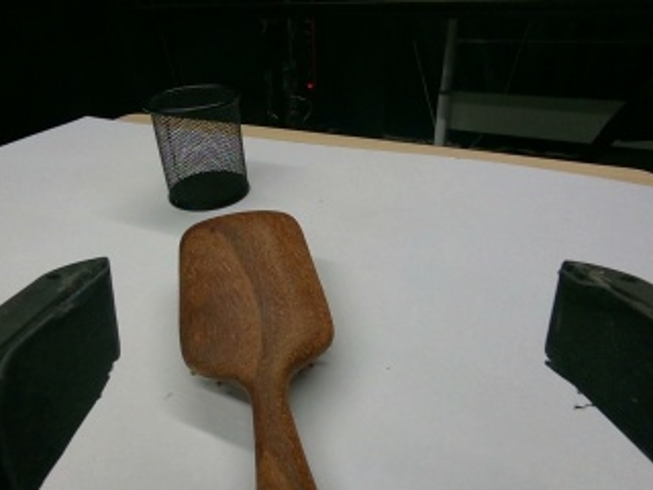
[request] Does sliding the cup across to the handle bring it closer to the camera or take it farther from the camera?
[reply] closer
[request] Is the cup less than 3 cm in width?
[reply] No
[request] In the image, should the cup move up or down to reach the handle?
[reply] down
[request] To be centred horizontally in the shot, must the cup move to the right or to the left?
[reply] right
